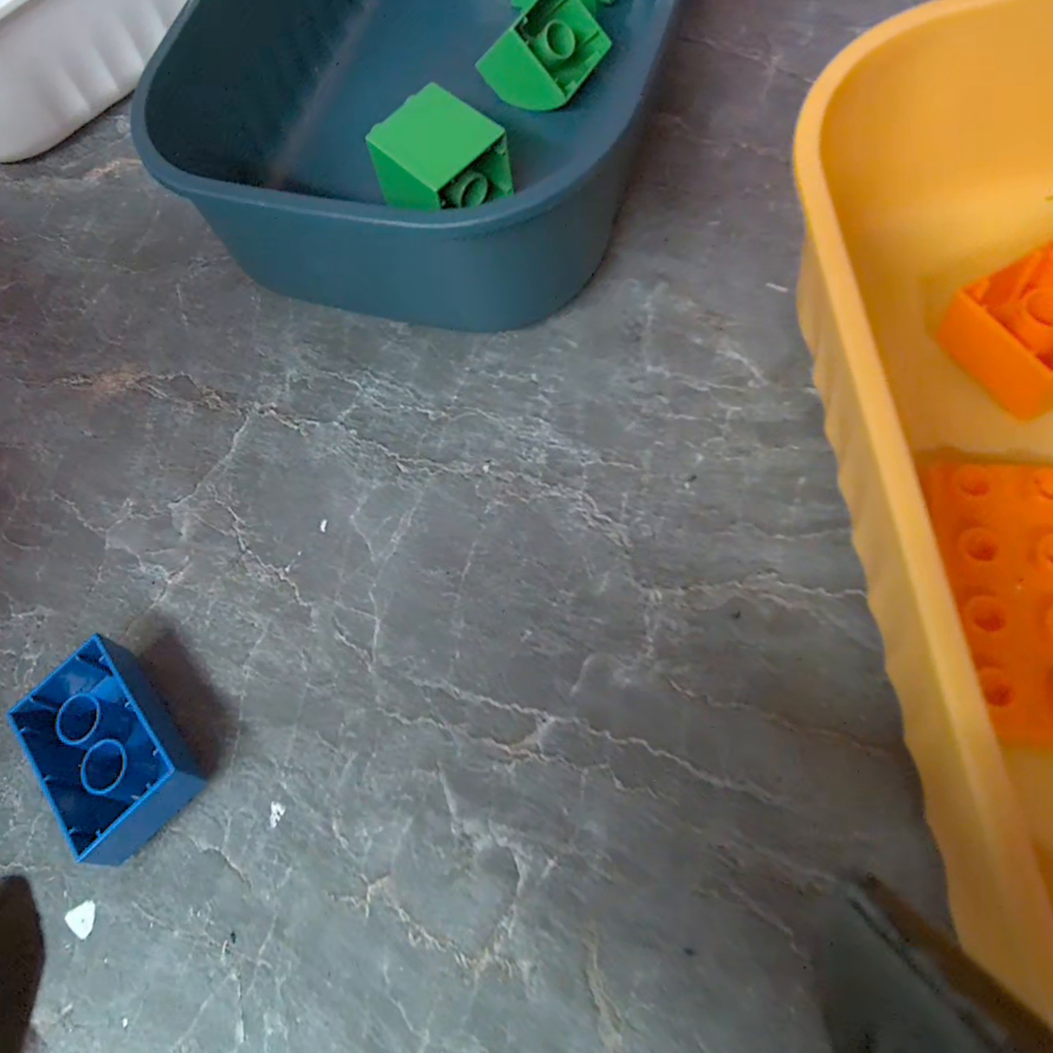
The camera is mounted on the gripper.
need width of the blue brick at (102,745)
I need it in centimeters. 3.8 cm
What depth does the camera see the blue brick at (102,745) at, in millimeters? 216 mm
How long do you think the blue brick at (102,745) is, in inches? 2.1 in
